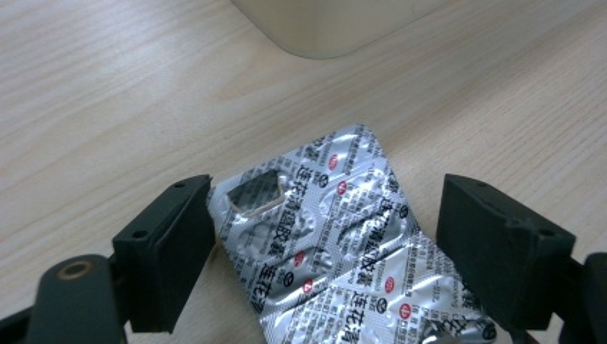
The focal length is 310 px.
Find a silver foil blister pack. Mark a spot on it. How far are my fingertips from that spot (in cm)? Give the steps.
Where the fingertips would meet: at (330, 192), depth ≈ 11.4 cm
Silver foil blister pack: at (351, 280), depth ≈ 8.8 cm
Ahead = object depth - fingertip depth = 8.8 - 11.4 = -2.6 cm
Right of the fingertips ≈ 0.4 cm
Down from the fingertips ≈ 2.3 cm
Total distance = sqrt(ahead^2 + right^2 + down^2) = sqrt((-2.6)^2 + 0.4^2 + 2.3^2) = 3.5 cm
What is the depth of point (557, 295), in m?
0.063
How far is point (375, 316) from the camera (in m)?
0.084
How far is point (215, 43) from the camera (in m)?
0.147
